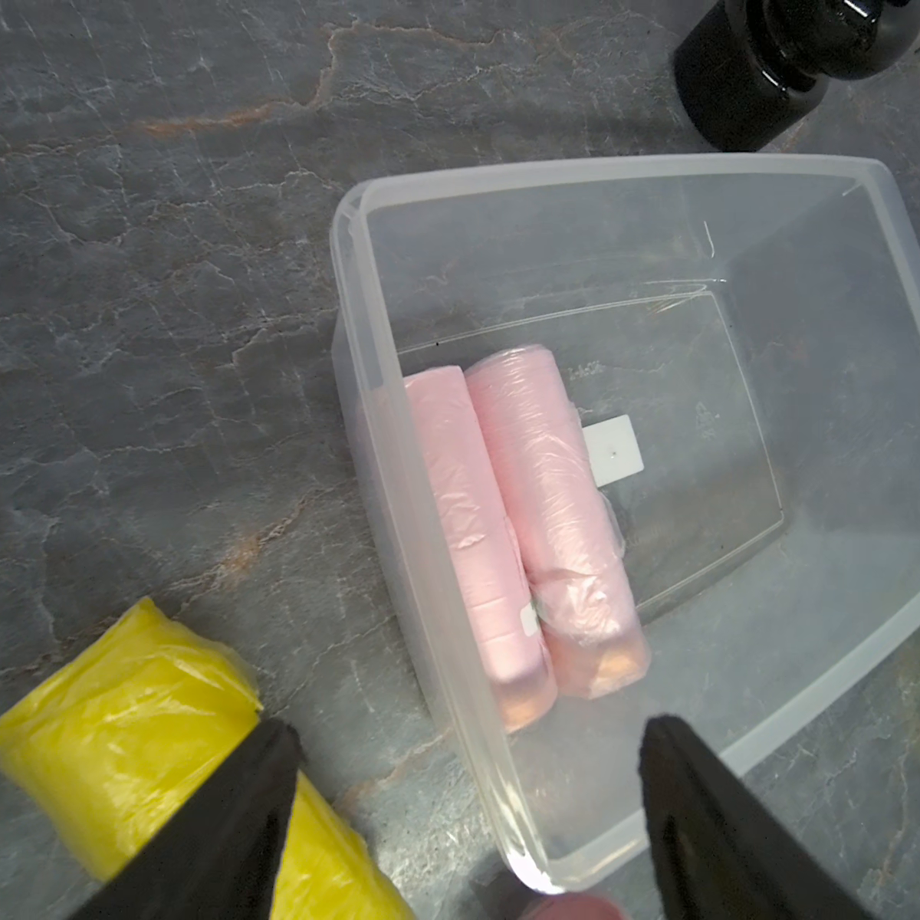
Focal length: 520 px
Q: Before approaching the storage box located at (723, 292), how far must I move horizontally and vertically to be lined up? (in centimetres) Round it. Leave out the unit. Positive means right and up.
A: (17, 2)
Q: Fingertips to the white sticker located at (616, 458): how far? (in centimetres) Round it. Leave out the unit.
A: 21
Q: gripper pushed 20 centimeters where it points... still short of the storage box?
A: Yes.
